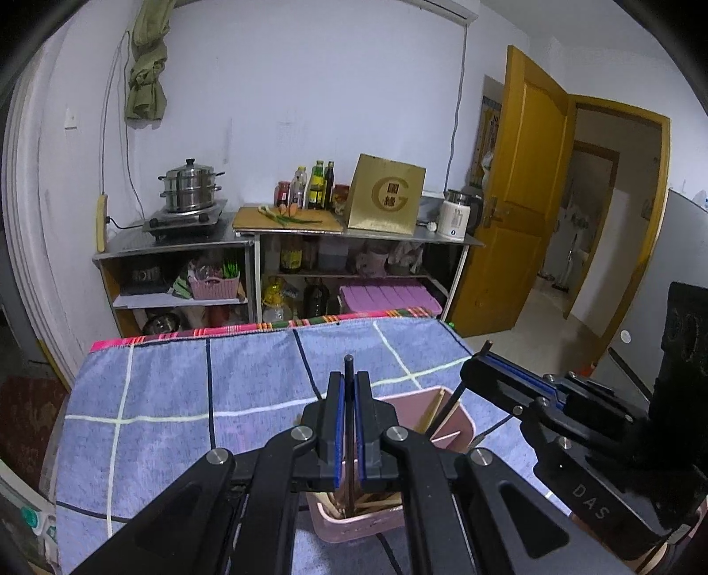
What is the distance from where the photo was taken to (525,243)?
1.504m

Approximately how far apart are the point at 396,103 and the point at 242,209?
1.029 m

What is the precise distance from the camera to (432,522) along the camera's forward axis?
0.046 meters

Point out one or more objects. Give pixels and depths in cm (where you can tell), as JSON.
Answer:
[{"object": "pink basket", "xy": [460, 424], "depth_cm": 23.0}, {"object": "pale wooden chopsticks", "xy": [431, 413]}, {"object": "blue checked cloth", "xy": [176, 398], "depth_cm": 33.2}]

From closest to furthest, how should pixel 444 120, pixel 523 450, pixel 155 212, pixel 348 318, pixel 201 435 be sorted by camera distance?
pixel 201 435
pixel 523 450
pixel 348 318
pixel 155 212
pixel 444 120

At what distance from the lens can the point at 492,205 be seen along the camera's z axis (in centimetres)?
125.9

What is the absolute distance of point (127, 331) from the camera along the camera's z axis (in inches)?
40.18

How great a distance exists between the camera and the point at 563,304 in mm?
2709

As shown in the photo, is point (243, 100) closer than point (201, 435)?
No

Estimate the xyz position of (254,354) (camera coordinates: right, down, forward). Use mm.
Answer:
(-164, 76, 439)

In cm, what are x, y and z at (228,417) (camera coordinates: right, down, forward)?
(-17.0, 15.1, 33.1)

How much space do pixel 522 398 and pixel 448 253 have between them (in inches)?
59.38

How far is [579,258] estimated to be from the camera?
9.373 ft

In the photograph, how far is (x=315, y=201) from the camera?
4.434 ft

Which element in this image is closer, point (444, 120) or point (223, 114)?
point (223, 114)

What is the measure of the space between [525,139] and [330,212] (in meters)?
1.210

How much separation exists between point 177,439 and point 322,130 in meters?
1.449

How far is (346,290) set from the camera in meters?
1.473
